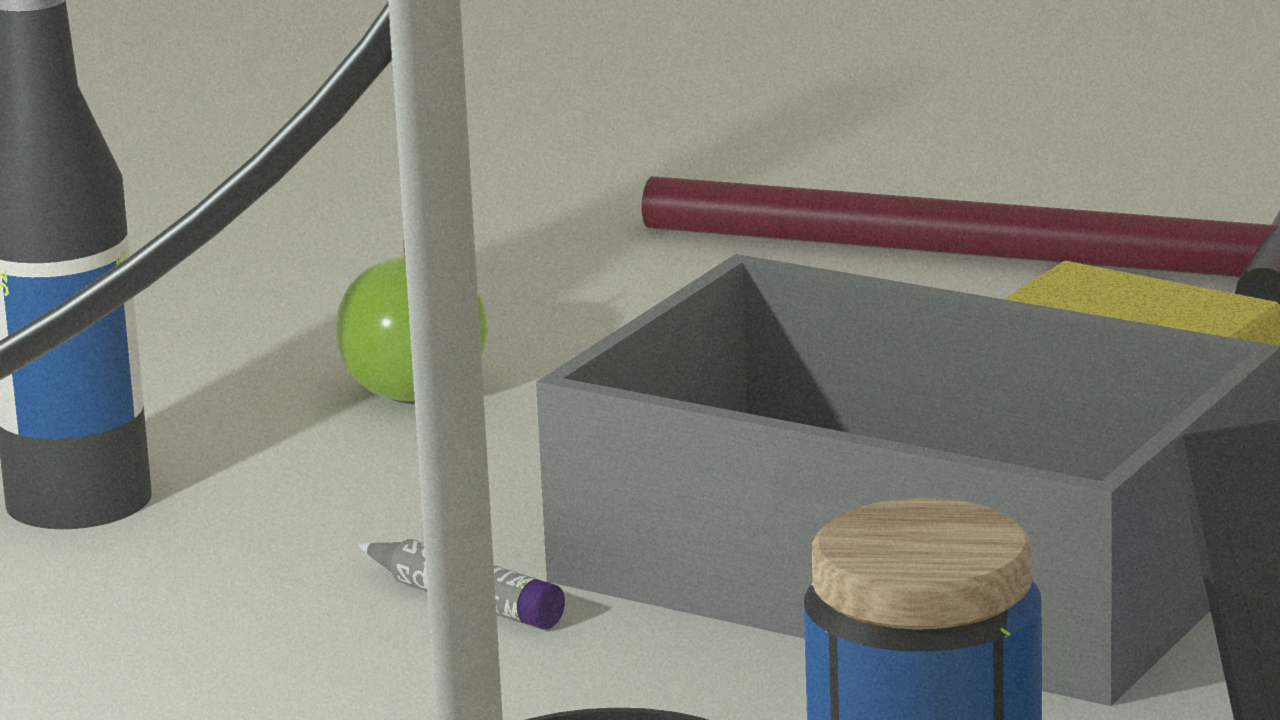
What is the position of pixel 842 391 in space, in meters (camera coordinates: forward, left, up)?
(1.660, -0.082, -0.013)

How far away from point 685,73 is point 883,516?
0.941 metres

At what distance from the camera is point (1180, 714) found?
57.42 inches

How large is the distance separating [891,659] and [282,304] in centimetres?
71.3

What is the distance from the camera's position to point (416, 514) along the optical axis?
5.411 ft

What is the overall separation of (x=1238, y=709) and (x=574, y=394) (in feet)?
1.210

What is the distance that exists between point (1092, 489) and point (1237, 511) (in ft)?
0.568

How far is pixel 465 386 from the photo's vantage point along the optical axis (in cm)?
91.5

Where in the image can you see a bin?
(905, 379)

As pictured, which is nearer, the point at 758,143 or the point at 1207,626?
the point at 1207,626

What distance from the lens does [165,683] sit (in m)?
1.515

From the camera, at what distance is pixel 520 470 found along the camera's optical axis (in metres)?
1.687

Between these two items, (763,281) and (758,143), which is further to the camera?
(758,143)

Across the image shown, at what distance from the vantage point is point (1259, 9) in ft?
7.342

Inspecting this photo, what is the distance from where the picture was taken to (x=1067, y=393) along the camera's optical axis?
5.264ft

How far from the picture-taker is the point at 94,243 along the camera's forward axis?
161.2cm

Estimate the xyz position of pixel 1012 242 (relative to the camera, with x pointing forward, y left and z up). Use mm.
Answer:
(1878, -172, 54)

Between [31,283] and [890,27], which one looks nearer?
[31,283]
